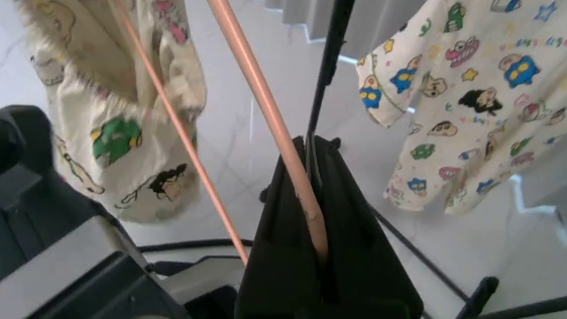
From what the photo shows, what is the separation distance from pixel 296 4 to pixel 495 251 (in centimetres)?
134.9

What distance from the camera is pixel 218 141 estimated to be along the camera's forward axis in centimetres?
128.8

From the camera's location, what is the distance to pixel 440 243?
1.14 meters

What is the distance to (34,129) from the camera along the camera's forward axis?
1.305 ft

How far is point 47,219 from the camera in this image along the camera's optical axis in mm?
352

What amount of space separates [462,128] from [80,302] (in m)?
0.60

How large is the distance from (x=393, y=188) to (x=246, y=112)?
77.8 centimetres

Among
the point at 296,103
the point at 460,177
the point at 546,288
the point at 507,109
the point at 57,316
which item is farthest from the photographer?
the point at 296,103

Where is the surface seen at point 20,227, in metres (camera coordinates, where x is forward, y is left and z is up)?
(0.347, 0.285, -0.074)

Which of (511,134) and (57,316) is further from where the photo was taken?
(511,134)

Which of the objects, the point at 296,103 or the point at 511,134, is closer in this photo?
the point at 511,134

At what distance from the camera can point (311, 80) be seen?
1494 millimetres

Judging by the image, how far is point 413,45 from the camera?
43.3cm

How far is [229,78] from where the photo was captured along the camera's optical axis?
1458 mm

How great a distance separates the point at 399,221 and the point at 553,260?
53.1 cm

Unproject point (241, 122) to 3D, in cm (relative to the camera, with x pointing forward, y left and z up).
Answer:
(134.4, 17.3, 15.2)

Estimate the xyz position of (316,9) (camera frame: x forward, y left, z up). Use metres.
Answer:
(1.500, -0.151, 0.694)

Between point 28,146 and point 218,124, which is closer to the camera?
point 28,146

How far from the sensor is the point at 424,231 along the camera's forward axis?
1.16 metres

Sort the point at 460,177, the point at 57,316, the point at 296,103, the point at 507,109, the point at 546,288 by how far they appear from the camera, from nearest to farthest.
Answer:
the point at 57,316
the point at 507,109
the point at 460,177
the point at 546,288
the point at 296,103

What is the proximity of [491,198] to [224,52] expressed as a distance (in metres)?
1.28

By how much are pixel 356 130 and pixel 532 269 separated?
772 millimetres

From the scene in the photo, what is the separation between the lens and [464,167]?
2.111 feet
